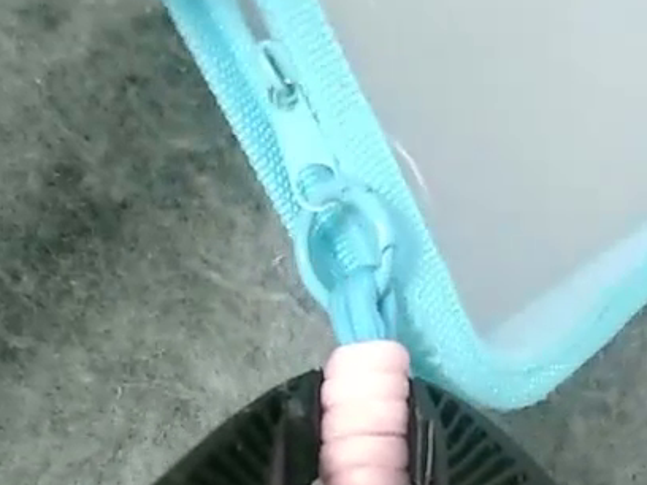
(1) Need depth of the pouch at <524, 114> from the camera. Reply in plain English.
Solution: Close to 21.9 centimetres.
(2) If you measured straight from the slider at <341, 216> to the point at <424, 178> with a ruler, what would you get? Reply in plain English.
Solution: Roughly 5.2 centimetres in a straight line.
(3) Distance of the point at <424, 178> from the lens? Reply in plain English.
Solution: Close to 20.2 centimetres.
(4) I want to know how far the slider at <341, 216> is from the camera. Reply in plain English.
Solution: 15.8 centimetres from the camera.
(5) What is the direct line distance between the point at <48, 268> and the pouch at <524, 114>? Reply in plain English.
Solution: ~15.0 centimetres
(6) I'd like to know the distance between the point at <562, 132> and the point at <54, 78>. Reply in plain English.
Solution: Roughly 15.6 centimetres.
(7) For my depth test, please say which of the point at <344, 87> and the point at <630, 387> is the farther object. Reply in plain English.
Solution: I think the point at <630, 387>.
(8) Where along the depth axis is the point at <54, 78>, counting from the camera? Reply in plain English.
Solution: About 23.0 centimetres.
